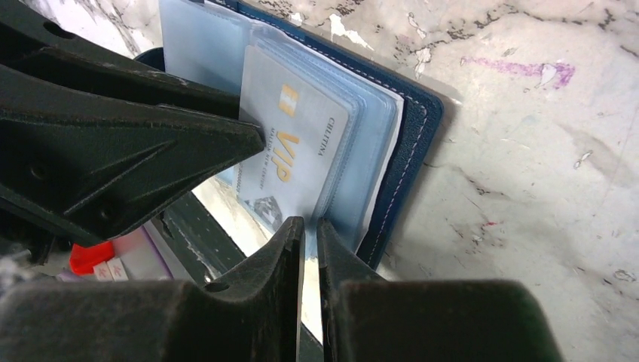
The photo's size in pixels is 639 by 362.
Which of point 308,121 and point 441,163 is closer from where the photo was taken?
point 441,163

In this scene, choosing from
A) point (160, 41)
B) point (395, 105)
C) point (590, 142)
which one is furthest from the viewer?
point (160, 41)

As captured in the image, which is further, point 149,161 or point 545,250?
point 149,161

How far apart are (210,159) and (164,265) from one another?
33.3 cm

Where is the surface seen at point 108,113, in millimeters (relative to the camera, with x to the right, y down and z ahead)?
(-73, -24, 111)

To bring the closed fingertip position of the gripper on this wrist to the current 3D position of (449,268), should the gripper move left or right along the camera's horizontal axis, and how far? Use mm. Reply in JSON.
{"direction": "right", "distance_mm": 52}

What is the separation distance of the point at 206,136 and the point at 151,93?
0.097ft

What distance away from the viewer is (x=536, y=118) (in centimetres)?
8.3

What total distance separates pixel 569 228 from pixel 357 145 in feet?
0.224

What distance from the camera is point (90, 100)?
11.0 centimetres

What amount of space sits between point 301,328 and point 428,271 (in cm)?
12.5

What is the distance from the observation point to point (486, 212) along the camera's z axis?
101 mm

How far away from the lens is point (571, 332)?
3.80 inches

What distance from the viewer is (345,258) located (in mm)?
93

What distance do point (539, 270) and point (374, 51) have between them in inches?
3.34

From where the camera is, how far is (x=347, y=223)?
138 mm

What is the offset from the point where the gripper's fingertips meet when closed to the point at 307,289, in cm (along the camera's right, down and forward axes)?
(-0.3, 4.5, 4.7)

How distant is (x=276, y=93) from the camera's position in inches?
5.22

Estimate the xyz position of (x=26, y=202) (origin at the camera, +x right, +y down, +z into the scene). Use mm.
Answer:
(-102, 7, 112)

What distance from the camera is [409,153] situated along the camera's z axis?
109 millimetres

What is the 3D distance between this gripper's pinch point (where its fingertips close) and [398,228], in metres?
0.041

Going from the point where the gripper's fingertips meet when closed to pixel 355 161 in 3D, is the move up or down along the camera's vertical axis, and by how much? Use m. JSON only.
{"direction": "up", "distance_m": 0.027}

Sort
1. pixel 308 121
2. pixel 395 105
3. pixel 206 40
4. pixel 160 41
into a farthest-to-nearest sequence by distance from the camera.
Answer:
pixel 160 41, pixel 206 40, pixel 308 121, pixel 395 105

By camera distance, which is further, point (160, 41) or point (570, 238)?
point (160, 41)

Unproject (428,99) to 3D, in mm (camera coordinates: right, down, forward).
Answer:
(32, -25, 98)

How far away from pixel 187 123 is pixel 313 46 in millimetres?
57

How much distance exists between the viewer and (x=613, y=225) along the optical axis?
80mm
